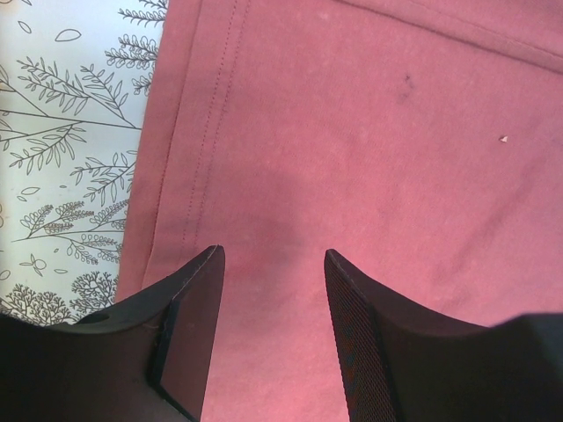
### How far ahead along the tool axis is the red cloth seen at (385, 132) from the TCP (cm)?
approximately 6.1 centimeters

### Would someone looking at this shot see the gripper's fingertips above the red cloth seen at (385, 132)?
no

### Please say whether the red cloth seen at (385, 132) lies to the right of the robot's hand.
yes

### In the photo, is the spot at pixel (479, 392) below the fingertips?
yes

